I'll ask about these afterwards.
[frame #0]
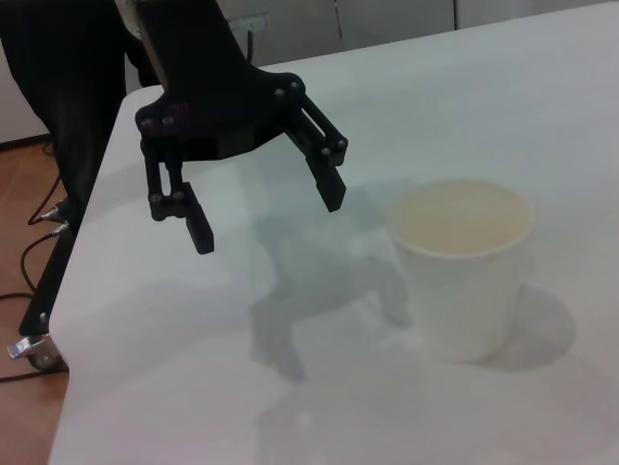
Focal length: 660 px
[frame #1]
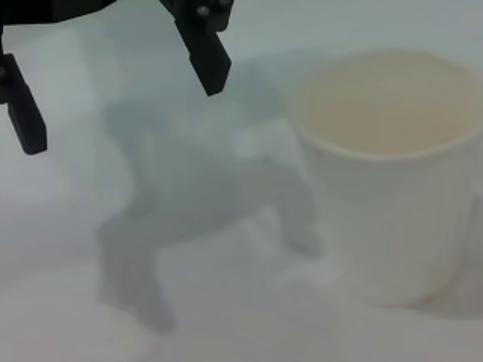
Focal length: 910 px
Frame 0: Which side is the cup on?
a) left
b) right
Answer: b)
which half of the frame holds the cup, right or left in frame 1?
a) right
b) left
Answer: a)
